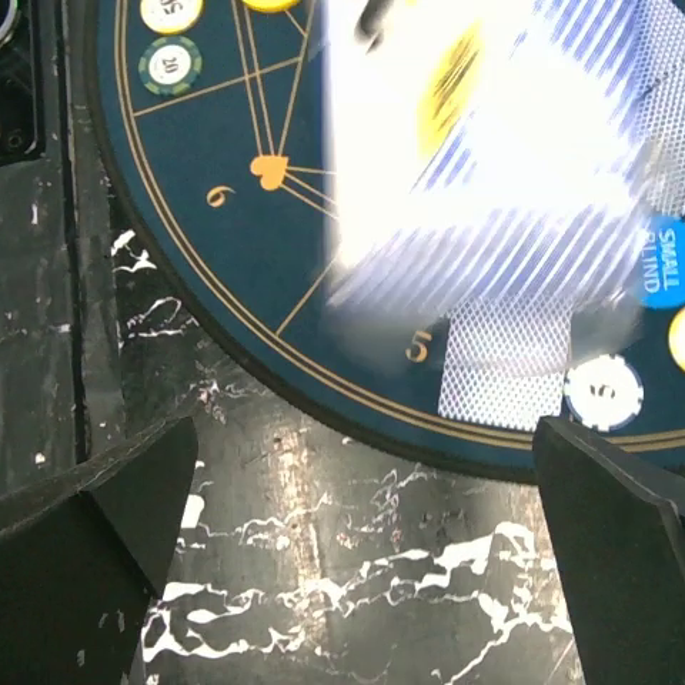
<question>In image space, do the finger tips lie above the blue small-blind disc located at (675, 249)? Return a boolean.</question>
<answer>false</answer>
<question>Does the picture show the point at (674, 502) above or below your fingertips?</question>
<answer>below</answer>
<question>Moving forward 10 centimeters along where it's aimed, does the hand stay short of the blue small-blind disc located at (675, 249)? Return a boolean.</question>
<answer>true</answer>
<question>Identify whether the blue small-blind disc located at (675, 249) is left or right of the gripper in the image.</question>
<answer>right</answer>
